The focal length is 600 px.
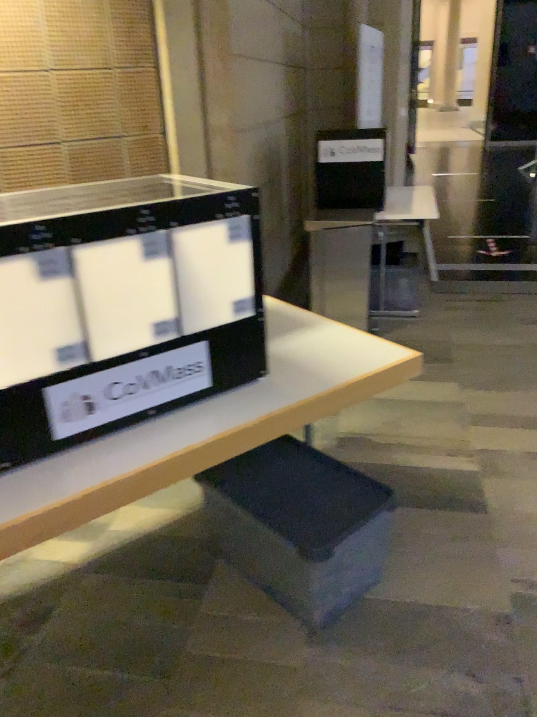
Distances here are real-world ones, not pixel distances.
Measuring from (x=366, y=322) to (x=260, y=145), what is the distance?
1443 mm

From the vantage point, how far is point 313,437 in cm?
264

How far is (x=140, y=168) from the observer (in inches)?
98.5

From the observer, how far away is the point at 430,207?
493 cm

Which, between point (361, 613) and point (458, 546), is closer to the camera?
point (361, 613)

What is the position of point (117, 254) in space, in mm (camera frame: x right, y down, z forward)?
(-327, -209, 1304)

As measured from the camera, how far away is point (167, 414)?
1494 mm

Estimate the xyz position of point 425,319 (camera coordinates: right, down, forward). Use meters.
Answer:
(1.08, -0.21, 4.09)

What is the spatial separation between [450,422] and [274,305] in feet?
3.81

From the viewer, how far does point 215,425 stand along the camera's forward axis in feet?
4.70

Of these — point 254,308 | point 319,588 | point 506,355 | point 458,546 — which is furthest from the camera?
point 506,355

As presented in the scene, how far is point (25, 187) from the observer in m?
2.22

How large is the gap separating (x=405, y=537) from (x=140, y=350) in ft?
4.17

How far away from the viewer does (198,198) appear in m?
1.40

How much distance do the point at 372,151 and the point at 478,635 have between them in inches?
119

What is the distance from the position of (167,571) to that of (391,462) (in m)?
1.06

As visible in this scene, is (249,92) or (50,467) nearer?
(50,467)

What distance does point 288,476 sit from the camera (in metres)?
1.94

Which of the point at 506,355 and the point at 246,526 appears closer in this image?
the point at 246,526

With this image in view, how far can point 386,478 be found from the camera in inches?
96.9

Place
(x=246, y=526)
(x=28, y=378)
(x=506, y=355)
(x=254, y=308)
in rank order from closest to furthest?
(x=28, y=378)
(x=254, y=308)
(x=246, y=526)
(x=506, y=355)

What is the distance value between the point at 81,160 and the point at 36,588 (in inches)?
62.0

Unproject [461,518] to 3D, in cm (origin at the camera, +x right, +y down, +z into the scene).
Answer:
(71, 61, 219)
